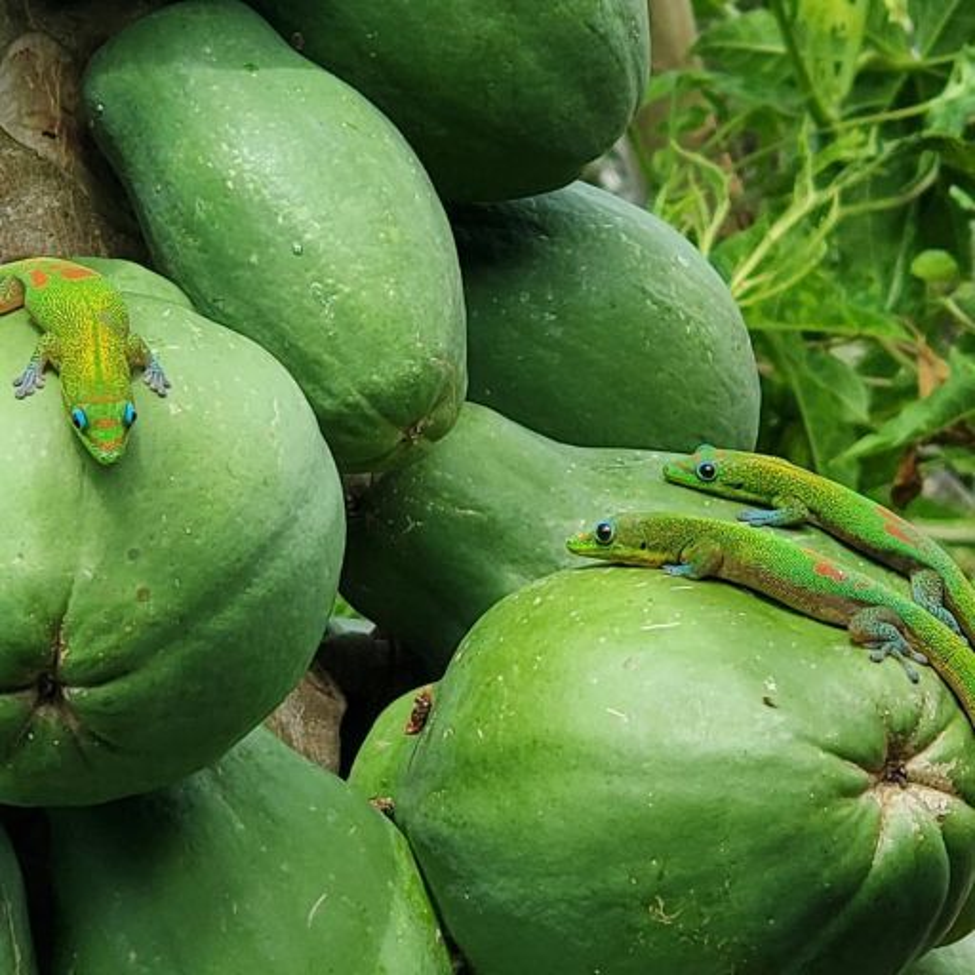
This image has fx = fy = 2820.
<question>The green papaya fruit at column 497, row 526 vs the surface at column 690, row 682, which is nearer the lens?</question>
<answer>surface at column 690, row 682</answer>
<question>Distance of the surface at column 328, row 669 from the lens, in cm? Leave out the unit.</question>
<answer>67.5</answer>
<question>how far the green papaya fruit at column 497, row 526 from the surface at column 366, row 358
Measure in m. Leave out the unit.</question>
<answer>0.073</answer>
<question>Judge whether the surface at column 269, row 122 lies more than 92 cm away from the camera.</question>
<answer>nope</answer>
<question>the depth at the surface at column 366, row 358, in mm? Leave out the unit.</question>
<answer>573</answer>
